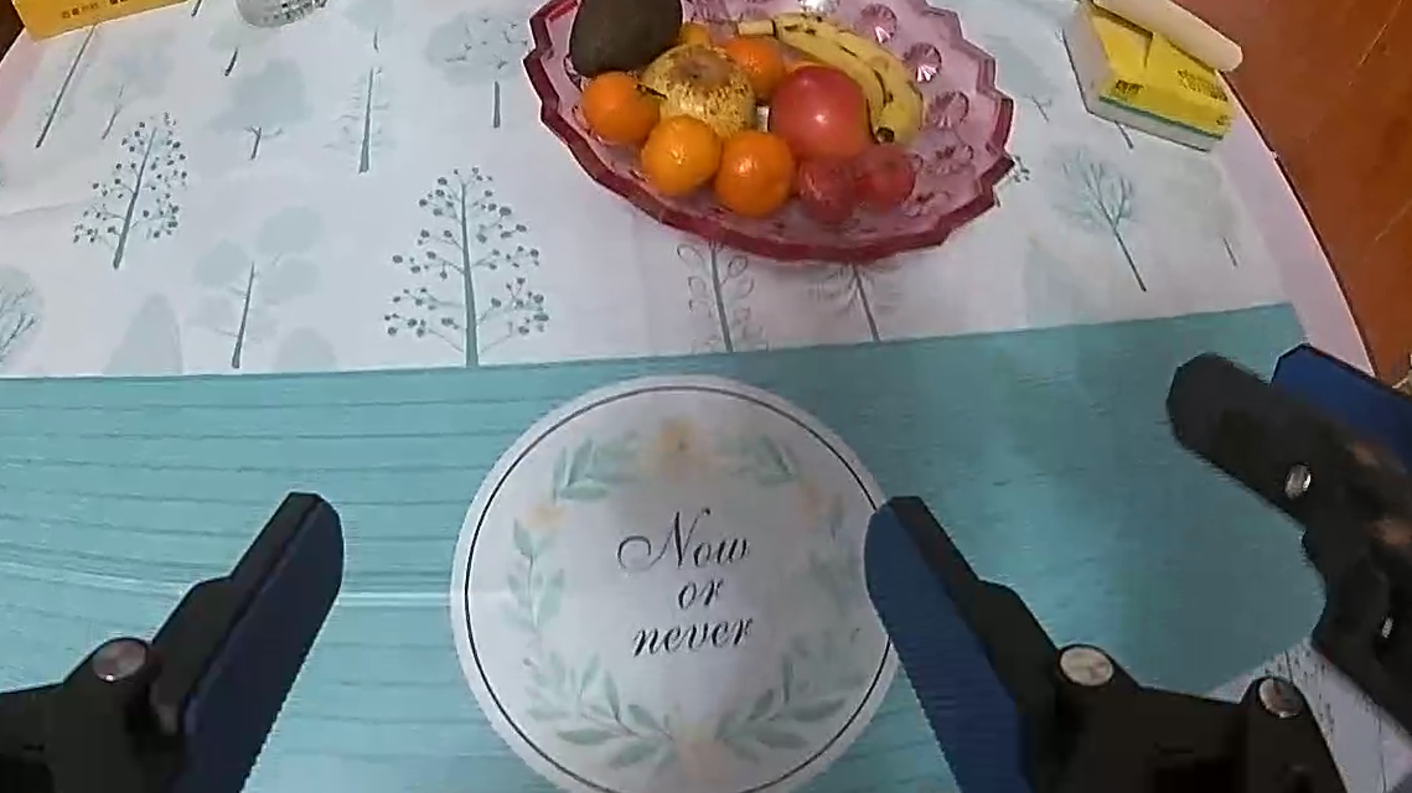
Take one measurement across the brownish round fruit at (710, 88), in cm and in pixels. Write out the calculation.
Real size ~ 6.2 cm
Edge pixels: (648, 66), (755, 105)
Apparent size = sqrt((755 - 648)**2 + (105 - 66)**2) = 114 px
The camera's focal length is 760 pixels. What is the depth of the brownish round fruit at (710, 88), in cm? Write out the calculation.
Distance from the camera = focal length * real size / apparent size = 760 * 6.2 / 114 = 41.3 cm
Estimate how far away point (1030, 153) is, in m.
0.46
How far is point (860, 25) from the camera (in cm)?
46.2
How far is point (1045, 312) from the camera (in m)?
0.39
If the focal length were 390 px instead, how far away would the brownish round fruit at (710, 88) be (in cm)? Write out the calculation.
Distance from the camera = focal length * real size / apparent size = 390 * 6.2 / 114 = 21.2 cm
